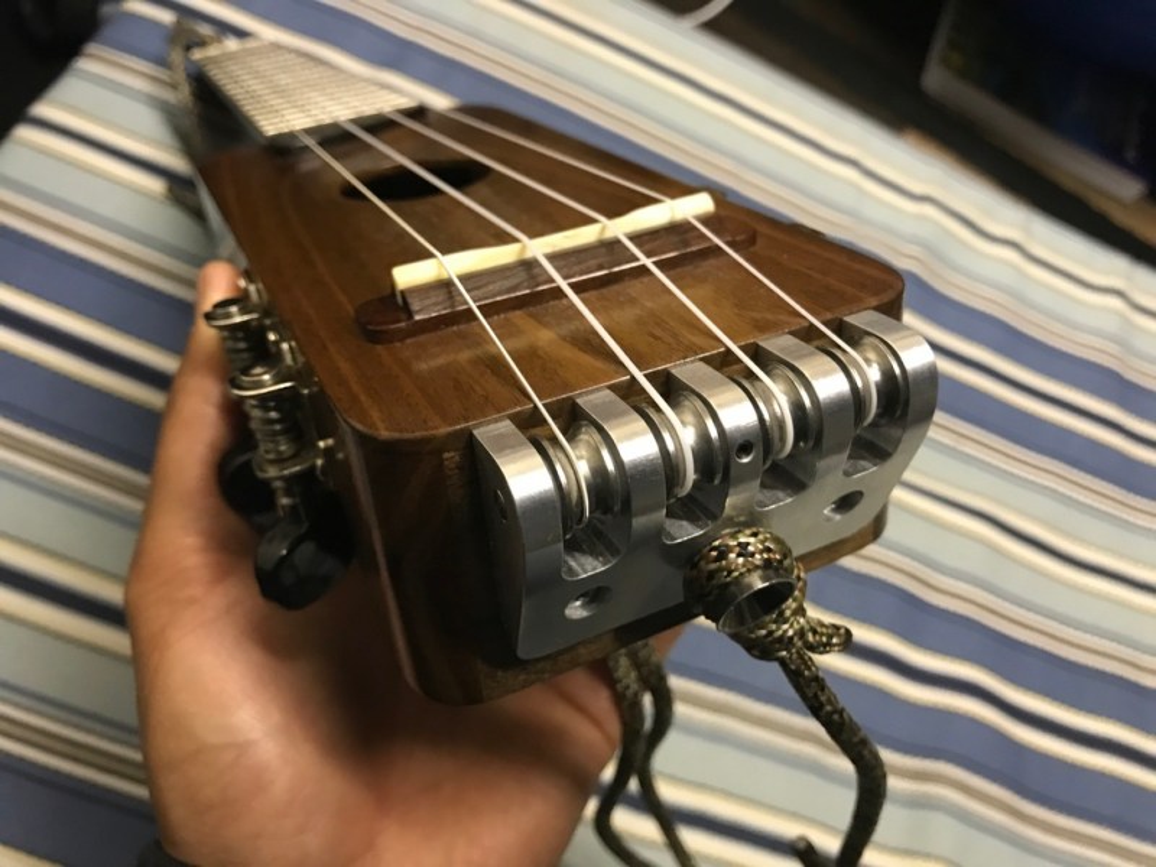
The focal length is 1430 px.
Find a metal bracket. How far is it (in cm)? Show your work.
Position in the image: (721, 493)
Edges: (496, 567), (934, 376)
Apparent span = √((934 − 496)² + (567 − 376)²) = 478 px
Actual span ≈ 6.6 cm
Depth = focal length × actual span / apparent span = 1430 × 6.6 / 478 = 19.7 cm
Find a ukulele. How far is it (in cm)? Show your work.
Position in the image: (525, 366)
Edges: (207, 210), (883, 522)
Apparent span = √((883 − 207)² + (522 − 210)²) = 745 px
Actual span ≈ 11.0 cm
Depth = focal length × actual span / apparent span = 1430 × 11.0 / 745 = 21.1 cm
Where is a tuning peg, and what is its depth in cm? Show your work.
Position in the image: (304, 555)
Edges: (272, 600), (338, 505)
Apparent span = √((338 − 272)² + (600 − 505)²) = 116 px
Actual span ≈ 1.8 cm
Depth = focal length × actual span / apparent span = 1430 × 1.8 / 116 = 22.2 cm
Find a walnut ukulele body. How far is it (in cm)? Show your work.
Position in the image: (458, 369)
Edges: (314, 398), (892, 270)
Apparent span = √((892 − 314)² + (398 − 270)²) = 592 px
Actual span ≈ 8.8 cm
Depth = focal length × actual span / apparent span = 1430 × 8.8 / 592 = 21.3 cm
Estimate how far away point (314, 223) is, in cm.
24.6
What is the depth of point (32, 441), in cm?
30.9
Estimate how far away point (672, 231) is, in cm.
23.1
